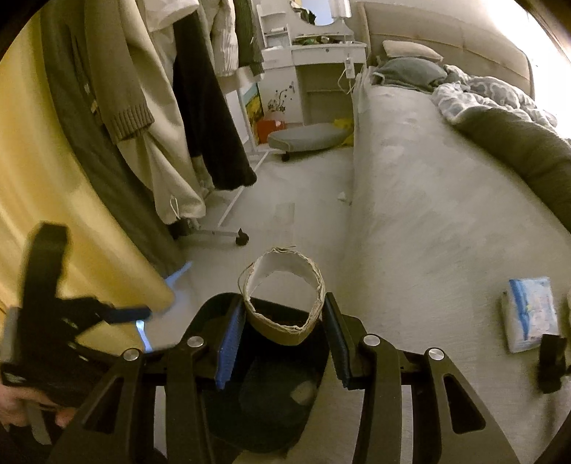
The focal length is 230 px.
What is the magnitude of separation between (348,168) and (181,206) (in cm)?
86.8

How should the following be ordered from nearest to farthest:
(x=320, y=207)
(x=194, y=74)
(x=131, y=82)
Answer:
1. (x=131, y=82)
2. (x=194, y=74)
3. (x=320, y=207)

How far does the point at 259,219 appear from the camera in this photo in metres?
0.914

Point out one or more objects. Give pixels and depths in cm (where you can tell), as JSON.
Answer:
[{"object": "bed", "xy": [430, 213], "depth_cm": 20.2}, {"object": "cardboard ring", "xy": [284, 297]}, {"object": "bin", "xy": [211, 315]}]

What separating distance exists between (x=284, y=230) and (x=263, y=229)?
0.279 feet

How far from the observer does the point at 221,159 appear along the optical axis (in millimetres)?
530

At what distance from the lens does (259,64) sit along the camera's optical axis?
0.771 meters

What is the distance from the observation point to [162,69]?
0.999 ft

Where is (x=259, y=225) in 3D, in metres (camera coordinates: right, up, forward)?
(-0.105, 0.028, 0.890)

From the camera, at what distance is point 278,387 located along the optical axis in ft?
1.418

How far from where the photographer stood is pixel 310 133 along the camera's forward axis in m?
1.242

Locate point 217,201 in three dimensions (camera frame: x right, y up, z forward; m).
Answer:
(-0.320, 0.144, 1.019)

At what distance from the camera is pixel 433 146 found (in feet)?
1.007

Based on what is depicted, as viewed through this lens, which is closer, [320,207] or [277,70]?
[320,207]

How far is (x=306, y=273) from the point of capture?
124 mm

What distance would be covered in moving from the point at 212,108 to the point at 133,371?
0.525 metres

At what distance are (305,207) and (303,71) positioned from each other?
1.143 meters

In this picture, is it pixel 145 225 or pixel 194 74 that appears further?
pixel 145 225
